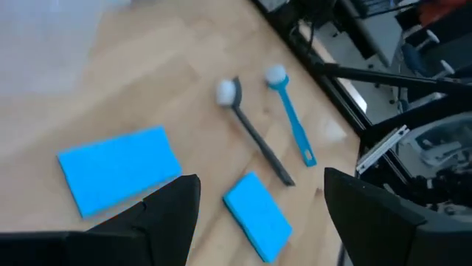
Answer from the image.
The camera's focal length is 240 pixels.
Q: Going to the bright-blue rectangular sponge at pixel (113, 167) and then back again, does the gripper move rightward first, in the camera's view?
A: No
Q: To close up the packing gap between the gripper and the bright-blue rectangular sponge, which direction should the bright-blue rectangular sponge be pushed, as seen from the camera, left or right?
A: Right
